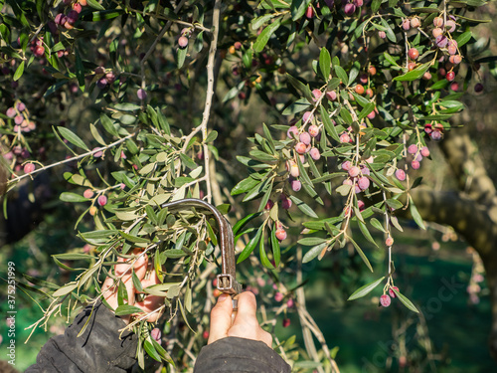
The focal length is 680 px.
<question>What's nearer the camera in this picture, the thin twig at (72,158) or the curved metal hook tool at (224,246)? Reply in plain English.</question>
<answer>Out of the thin twig at (72,158) and the curved metal hook tool at (224,246), closest to the camera is the curved metal hook tool.</answer>
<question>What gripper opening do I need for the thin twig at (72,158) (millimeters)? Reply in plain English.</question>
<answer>The physical width of the thin twig at (72,158) comes out to 5 millimeters.</answer>
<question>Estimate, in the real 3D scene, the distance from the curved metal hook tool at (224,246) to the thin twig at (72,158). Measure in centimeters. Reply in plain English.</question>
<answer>The segment joining the curved metal hook tool at (224,246) and the thin twig at (72,158) has a length of 29.2 centimeters.</answer>
